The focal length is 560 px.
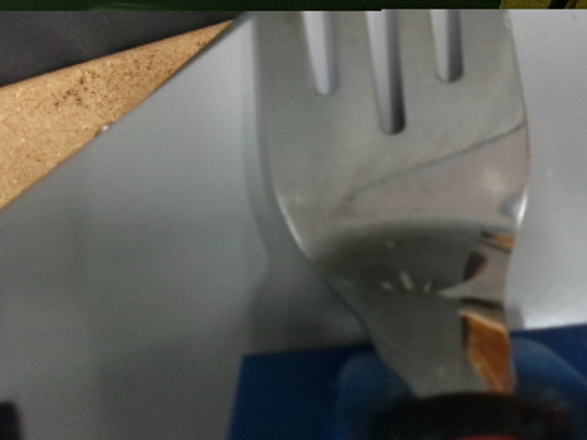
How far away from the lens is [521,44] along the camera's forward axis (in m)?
0.099

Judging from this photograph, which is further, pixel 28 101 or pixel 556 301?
pixel 28 101

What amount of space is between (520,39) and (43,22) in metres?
0.302

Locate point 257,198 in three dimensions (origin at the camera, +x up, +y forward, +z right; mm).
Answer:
(3, 96, -8)

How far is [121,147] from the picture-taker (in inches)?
3.83

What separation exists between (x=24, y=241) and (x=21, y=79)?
317mm

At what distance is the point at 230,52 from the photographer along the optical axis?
10.0cm

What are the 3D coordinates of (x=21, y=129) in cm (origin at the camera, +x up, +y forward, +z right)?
(5.7, 36.1, -18.0)

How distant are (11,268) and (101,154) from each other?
0.94 inches

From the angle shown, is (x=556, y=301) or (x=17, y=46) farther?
(x=17, y=46)

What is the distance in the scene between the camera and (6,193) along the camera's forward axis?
1.162 ft

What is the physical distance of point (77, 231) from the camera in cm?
9.5

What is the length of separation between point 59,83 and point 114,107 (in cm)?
3.9

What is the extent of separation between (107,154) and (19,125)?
0.306 m

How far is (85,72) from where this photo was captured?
367 mm

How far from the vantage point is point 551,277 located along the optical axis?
9.2cm

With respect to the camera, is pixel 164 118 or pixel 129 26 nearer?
pixel 164 118

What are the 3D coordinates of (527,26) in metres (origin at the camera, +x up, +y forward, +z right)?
(0.034, 0.100, 0.040)

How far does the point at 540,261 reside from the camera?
3.65 inches

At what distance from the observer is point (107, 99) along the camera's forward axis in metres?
0.364

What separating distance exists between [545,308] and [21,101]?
1.187 feet
